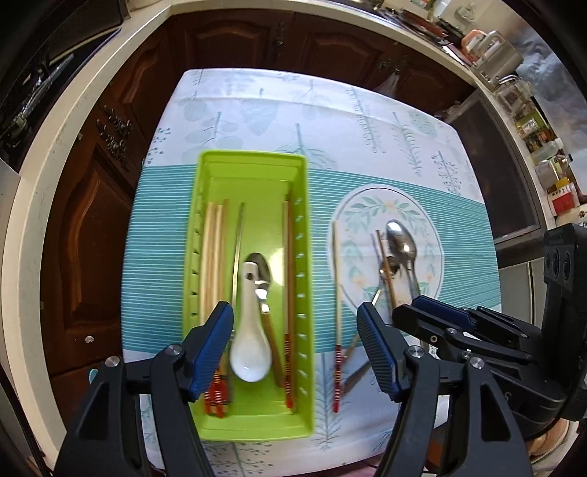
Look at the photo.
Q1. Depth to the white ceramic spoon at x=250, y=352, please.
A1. Approximately 204 mm.

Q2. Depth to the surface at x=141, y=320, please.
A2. Approximately 201 mm.

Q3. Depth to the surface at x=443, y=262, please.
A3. Approximately 302 mm.

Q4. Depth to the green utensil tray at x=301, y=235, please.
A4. Approximately 229 mm.

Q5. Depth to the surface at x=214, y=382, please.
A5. Approximately 195 mm.

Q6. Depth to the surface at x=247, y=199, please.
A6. Approximately 255 mm.

